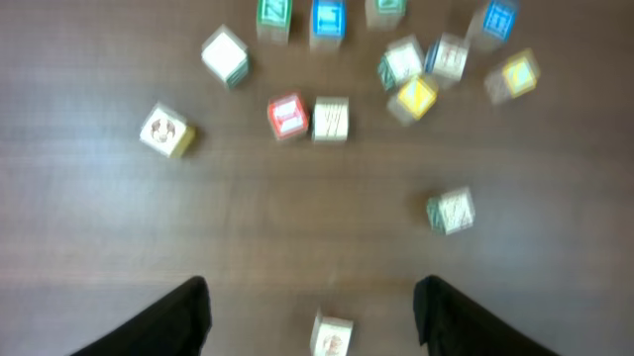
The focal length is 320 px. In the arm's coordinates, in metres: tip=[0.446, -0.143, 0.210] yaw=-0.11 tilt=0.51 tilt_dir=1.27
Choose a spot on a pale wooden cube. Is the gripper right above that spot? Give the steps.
Pale wooden cube: pixel (331, 119)
Spot straight below the gripper: (293, 222)
Gap right in the picture ≈ 0.032 m
Gap up in the picture ≈ 0.096 m
Picture right, in the arm's axes = (cos(yaw), sin(yaw)) = (cos(-0.11), sin(-0.11)) = (0.994, -0.110)
Picture up, in the arm's axes = (-sin(yaw), cos(yaw)) = (0.110, 0.994)
Move = gap right · picture right + gap up · picture up = 0.032 · (0.994, -0.110) + 0.096 · (0.110, 0.994) = (0.042, 0.092) m
Goal = tip + move = (0.446, -0.143) + (0.042, 0.092) = (0.488, -0.051) m
Length of the move = √(0.042² + 0.092²) = 0.101 m
Lined up (within 0.02 m)? 0.101 ≥ 0.02, so no
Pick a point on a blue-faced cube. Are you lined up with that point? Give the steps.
Blue-faced cube: pixel (489, 30)
Spot straight below the gripper: (293, 222)
Gap right in the picture ≈ 0.191 m
Gap up in the picture ≈ 0.192 m
Picture right, in the arm's axes = (cos(yaw), sin(yaw)) = (cos(-0.11), sin(-0.11)) = (0.994, -0.110)
Picture up, in the arm's axes = (-sin(yaw), cos(yaw)) = (0.110, 0.994)
Move = gap right · picture right + gap up · picture up = 0.191 · (0.994, -0.110) + 0.192 · (0.110, 0.994) = (0.211, 0.170) m
Goal = tip + move = (0.446, -0.143) + (0.211, 0.170) = (0.657, 0.027) m
Length of the move = √(0.211² + 0.170²) = 0.271 m
Lined up (within 0.02 m)? 0.271 ≥ 0.02, so no
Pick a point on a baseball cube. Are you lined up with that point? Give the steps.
Baseball cube: pixel (450, 207)
Spot straight below the gripper: (293, 222)
Gap right in the picture ≈ 0.145 m
Gap up in the picture ≈ 0.017 m
Picture right, in the arm's axes = (cos(yaw), sin(yaw)) = (cos(-0.11), sin(-0.11)) = (0.994, -0.110)
Picture up, in the arm's axes = (-sin(yaw), cos(yaw)) = (0.110, 0.994)
Move = gap right · picture right + gap up · picture up = 0.145 · (0.994, -0.110) + 0.017 · (0.110, 0.994) = (0.146, 0.001) m
Goal = tip + move = (0.446, -0.143) + (0.146, 0.001) = (0.592, -0.142) m
Length of the move = √(0.146² + 0.001²) = 0.146 m
Lined up (within 0.02 m)? 0.146 ≥ 0.02, so no
